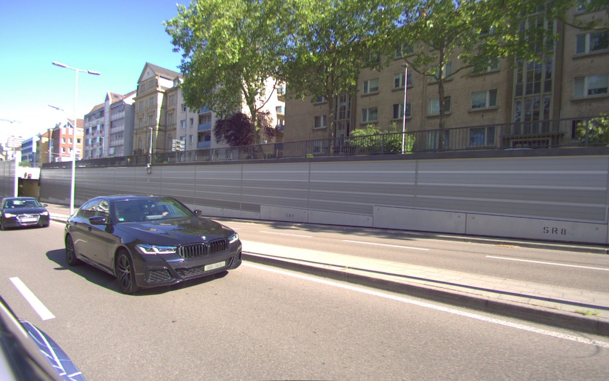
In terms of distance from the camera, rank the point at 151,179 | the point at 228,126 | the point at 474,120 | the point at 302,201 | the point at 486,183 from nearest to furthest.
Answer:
the point at 486,183
the point at 302,201
the point at 474,120
the point at 151,179
the point at 228,126

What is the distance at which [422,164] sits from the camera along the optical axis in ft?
44.1

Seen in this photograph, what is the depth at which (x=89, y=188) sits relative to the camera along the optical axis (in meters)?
43.8

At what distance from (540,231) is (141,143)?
68.8 m

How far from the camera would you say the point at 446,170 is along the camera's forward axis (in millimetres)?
12778

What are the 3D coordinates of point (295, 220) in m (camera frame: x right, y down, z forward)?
(-0.24, 1.72, 18.07)

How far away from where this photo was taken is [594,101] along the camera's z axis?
66.1 feet

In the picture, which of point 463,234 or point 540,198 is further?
point 463,234

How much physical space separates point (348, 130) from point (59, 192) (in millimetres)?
51692

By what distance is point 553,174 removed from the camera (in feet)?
34.7

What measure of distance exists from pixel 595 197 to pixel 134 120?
3091 inches

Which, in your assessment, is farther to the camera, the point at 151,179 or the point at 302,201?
the point at 151,179

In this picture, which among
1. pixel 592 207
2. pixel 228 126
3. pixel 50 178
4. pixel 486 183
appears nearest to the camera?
pixel 592 207

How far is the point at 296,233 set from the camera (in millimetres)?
13938

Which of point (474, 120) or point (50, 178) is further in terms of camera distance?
point (50, 178)

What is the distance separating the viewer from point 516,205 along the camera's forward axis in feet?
36.7

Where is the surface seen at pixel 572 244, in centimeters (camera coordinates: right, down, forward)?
(864, 170, 1001)

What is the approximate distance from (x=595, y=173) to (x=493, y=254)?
457 centimetres

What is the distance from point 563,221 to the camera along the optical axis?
10.3m

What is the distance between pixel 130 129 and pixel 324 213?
68157 millimetres

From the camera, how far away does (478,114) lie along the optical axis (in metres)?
24.5

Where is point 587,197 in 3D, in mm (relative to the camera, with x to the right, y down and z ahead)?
(9098, 230, 9988)

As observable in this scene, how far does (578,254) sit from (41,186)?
83227mm
